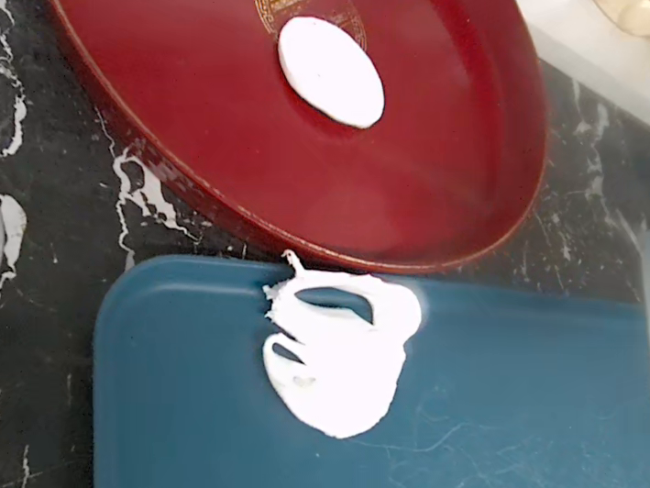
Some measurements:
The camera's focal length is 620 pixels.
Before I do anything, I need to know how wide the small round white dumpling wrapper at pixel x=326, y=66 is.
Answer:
6.7 cm.
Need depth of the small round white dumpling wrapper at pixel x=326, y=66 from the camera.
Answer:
32.5 cm.
